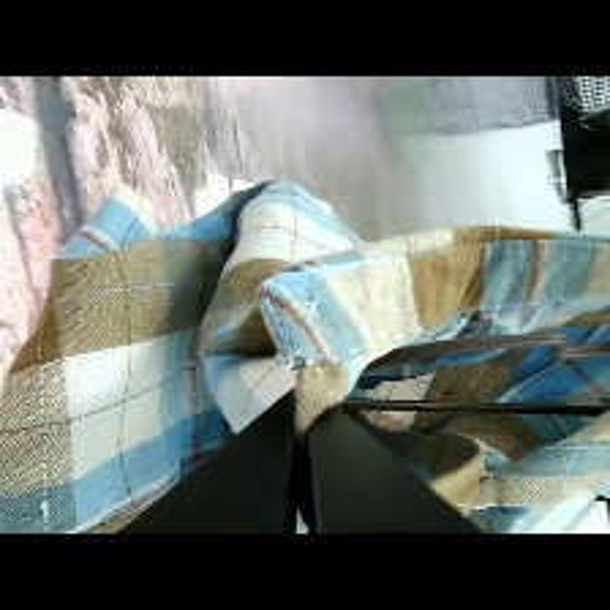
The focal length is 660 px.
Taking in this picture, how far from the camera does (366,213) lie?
49.9cm

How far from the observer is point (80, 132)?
29.5cm

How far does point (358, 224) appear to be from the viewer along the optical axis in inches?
19.24

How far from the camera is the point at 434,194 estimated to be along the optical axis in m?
0.608

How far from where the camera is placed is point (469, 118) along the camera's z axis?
69.8 centimetres

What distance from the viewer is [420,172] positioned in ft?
1.925

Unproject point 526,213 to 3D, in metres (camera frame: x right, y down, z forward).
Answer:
(0.311, -0.131, 0.840)

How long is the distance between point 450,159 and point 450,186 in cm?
2.9

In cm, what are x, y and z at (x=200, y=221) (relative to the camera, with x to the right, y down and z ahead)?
(-4.4, -4.9, 34.3)

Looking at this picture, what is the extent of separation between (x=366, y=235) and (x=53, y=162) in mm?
269

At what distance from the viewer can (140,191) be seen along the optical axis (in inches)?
12.47

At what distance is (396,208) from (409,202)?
1.13 inches

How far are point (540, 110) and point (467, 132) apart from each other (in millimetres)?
314

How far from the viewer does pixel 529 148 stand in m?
0.871

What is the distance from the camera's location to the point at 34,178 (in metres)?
0.274

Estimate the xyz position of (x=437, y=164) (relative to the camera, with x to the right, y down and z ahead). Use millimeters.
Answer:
(144, -142, 618)
